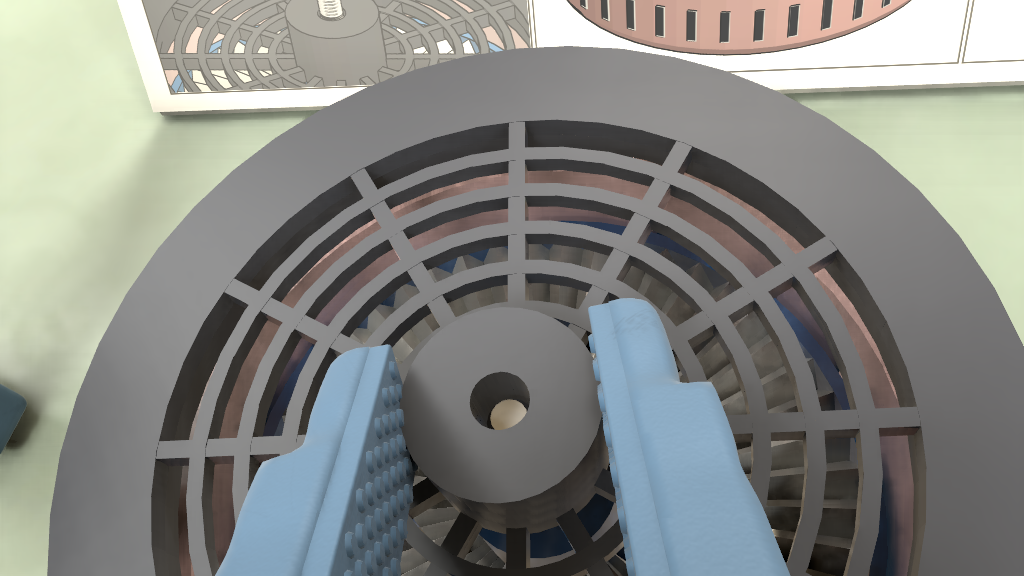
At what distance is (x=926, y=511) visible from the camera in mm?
143

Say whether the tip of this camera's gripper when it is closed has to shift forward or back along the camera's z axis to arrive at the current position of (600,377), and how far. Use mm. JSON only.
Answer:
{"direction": "back", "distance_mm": 26}

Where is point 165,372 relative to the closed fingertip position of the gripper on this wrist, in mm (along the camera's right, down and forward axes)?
(-64, 1, 23)

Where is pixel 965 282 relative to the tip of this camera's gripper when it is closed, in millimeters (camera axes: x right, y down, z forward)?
(79, -15, 7)

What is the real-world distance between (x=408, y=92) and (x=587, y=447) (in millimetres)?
93

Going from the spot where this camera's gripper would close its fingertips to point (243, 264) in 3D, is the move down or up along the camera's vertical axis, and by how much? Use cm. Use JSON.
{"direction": "up", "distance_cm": 1.9}

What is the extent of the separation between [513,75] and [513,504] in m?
0.10

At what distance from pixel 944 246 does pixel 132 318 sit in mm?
152

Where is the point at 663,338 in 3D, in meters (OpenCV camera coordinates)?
(0.022, 0.007, 0.133)

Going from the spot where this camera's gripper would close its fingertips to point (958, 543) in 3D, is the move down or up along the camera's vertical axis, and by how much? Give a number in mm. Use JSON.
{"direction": "down", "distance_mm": 24}

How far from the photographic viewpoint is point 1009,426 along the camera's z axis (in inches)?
5.78

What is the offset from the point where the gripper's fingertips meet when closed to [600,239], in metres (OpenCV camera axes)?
(0.018, -0.024, 0.021)

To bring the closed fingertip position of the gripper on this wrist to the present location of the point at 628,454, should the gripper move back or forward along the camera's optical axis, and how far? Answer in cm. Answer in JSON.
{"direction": "back", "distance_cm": 4.4}

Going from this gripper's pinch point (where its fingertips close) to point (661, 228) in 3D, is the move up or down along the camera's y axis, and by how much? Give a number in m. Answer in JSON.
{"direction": "up", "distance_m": 0.026}

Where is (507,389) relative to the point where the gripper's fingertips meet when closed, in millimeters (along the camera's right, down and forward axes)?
(1, 2, 1)

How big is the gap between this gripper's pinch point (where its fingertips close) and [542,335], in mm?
11

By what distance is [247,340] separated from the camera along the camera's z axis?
177 millimetres

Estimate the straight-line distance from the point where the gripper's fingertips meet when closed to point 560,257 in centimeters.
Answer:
7.8

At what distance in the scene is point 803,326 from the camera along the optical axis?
0.21 m

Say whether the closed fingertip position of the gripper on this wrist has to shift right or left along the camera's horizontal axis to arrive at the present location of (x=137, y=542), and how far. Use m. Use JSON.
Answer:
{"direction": "left", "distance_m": 0.063}
